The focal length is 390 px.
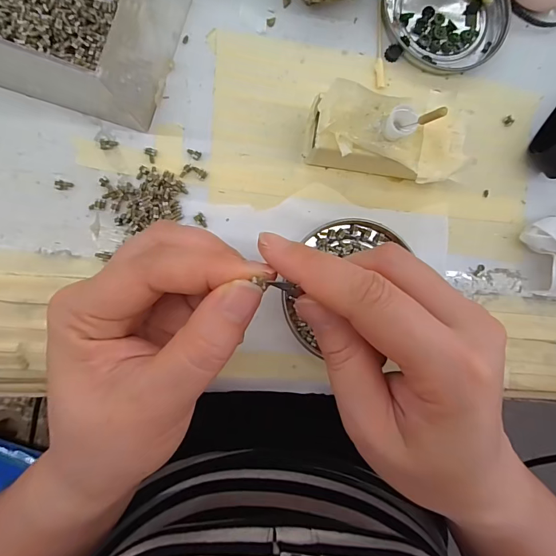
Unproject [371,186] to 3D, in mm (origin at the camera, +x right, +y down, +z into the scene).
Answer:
(56, -54, 221)

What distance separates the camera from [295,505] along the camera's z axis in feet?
0.913

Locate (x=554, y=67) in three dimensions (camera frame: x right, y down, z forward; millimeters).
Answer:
(179, -136, 227)

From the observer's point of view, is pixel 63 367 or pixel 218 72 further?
pixel 218 72

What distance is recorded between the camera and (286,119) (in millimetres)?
219

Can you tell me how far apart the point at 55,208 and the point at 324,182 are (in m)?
0.147

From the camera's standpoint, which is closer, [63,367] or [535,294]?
[63,367]

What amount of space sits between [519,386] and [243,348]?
0.563 ft

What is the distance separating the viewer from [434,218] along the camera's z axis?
0.737 ft

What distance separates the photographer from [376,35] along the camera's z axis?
8.60 inches

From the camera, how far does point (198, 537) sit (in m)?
0.219

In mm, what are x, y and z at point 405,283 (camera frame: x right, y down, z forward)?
(48, 2, 142)

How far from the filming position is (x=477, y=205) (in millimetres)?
227

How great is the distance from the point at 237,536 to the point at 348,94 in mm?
238

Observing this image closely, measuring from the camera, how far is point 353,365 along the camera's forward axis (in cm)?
14.6

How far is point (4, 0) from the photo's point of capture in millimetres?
200

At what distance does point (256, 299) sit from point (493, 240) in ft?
0.559

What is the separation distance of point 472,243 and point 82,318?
210 millimetres

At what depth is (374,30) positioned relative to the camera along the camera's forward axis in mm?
219

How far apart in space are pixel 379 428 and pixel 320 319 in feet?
0.149
